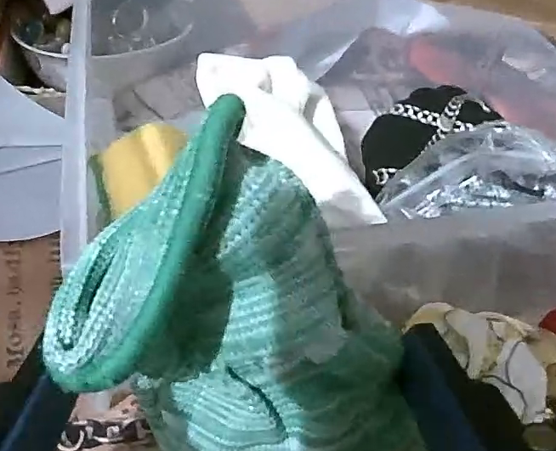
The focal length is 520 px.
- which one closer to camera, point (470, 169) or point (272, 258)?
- Point (272, 258).
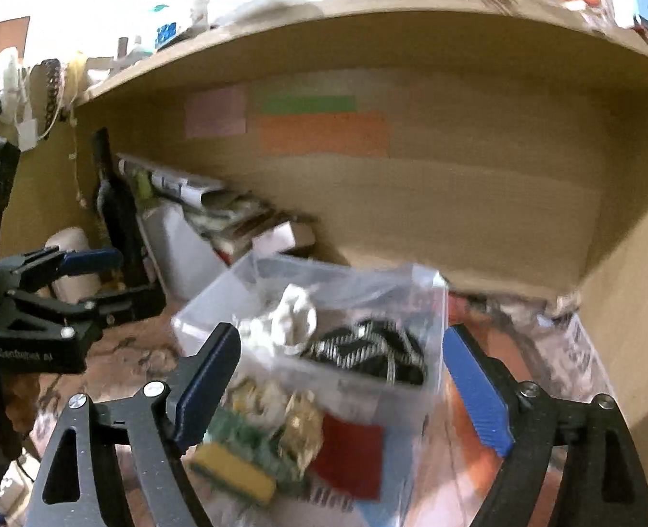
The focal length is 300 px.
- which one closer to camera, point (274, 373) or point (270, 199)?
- Point (274, 373).
